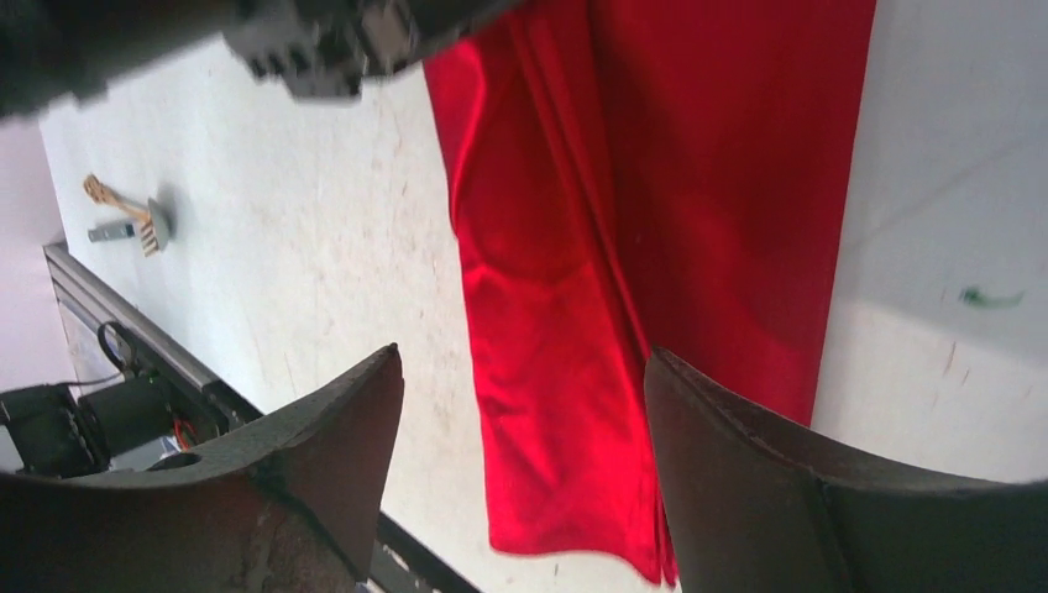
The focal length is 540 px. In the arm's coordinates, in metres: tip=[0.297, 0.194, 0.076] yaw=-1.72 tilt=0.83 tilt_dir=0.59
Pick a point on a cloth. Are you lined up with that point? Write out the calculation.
Cloth: pixel (593, 284)
Spot straight below the gripper: (615, 306)
Gap right in the image ≈ -0.010 m
Gap up in the image ≈ 0.006 m
Image right, in the arm's axes = (cos(yaw), sin(yaw)) = (cos(-1.72), sin(-1.72)) = (-0.149, -0.989)
Image up, in the arm's axes = (-sin(yaw), cos(yaw)) = (0.989, -0.149)
Move = gap right × image right + gap up × image up = -0.010 × (-0.149, -0.989) + 0.006 × (0.989, -0.149) = (0.007, 0.009) m
Goal = tip + move = (0.297, 0.194) + (0.007, 0.009) = (0.304, 0.203) m
Distance to move = √(0.007² + 0.009²) = 0.011 m
Lined up (within 0.02 m)? 0.011 < 0.02, so yes
